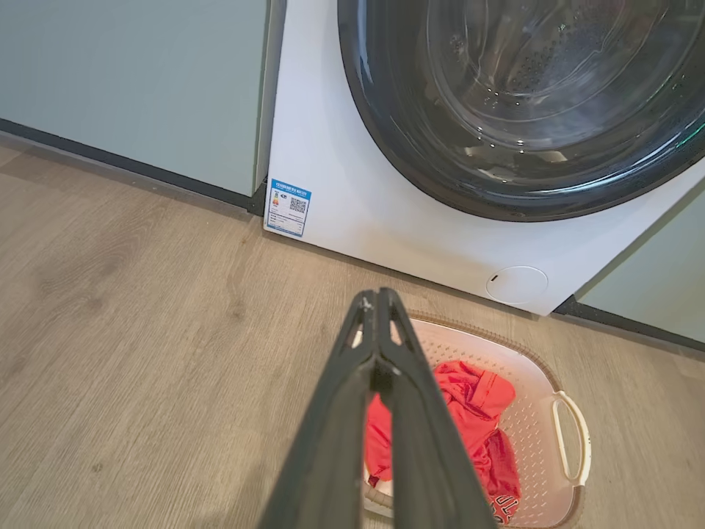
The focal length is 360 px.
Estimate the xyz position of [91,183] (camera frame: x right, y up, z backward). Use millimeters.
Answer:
(-484, 151, -700)

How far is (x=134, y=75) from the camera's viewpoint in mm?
515

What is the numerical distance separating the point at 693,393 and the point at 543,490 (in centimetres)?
60.7

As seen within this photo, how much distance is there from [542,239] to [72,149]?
2.726ft

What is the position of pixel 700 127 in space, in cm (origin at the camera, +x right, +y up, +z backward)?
(40.5, 16.0, -37.0)

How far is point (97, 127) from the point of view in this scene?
0.597 meters

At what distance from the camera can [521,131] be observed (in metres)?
0.459

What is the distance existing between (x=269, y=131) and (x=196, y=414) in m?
0.402

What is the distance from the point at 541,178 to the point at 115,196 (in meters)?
0.727

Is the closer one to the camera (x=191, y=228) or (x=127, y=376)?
(x=127, y=376)

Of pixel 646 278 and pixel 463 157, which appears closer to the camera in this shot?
pixel 463 157

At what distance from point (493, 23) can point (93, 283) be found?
657mm

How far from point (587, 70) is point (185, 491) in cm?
68.6

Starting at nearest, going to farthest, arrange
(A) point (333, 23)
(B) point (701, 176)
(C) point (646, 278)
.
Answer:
(A) point (333, 23) → (B) point (701, 176) → (C) point (646, 278)

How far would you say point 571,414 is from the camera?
0.435 m

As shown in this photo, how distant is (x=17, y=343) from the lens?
0.493 metres

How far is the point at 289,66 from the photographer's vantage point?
17.85 inches

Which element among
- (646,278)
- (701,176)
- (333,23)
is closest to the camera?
(333,23)

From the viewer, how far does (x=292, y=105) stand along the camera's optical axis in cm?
49.1

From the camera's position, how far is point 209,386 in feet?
1.681

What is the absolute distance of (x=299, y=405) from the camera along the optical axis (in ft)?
1.711

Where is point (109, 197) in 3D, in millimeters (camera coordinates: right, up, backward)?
(-442, 123, -688)

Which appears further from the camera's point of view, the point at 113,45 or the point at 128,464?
the point at 113,45
